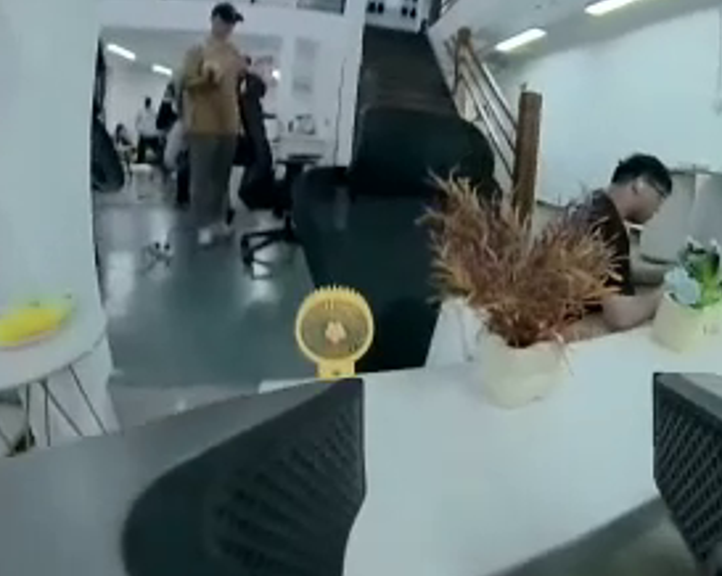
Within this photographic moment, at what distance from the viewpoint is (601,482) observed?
13.05 inches

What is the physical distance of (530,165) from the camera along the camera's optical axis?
9.376 feet

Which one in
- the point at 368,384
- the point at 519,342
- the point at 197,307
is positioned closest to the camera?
the point at 519,342

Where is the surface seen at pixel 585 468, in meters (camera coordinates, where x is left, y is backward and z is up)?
(-0.203, -0.353, -0.192)

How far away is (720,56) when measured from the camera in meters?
1.79

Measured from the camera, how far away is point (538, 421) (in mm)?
435

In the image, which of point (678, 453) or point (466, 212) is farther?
point (466, 212)

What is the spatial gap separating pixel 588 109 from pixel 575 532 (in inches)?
169.33

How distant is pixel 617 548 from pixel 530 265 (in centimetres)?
26.1

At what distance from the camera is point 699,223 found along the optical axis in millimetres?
2214

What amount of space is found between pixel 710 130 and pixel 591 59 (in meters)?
1.75

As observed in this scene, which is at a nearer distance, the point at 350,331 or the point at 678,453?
the point at 678,453

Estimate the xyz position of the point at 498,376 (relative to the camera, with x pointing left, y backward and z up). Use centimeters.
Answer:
(-15.4, -46.2, -10.9)

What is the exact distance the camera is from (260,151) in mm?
2475

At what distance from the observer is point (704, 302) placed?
468mm

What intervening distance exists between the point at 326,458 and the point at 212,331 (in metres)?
1.89

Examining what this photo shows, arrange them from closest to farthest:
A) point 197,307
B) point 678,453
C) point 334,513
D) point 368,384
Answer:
point 678,453, point 334,513, point 368,384, point 197,307

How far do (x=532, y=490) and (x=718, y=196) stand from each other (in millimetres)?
2924

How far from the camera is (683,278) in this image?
482 millimetres

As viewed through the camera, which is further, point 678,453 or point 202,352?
point 202,352

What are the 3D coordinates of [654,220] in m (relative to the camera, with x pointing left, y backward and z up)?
(-2.168, -2.436, 0.425)

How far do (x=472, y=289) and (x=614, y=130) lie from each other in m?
3.81

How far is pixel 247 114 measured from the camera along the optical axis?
7.898 ft
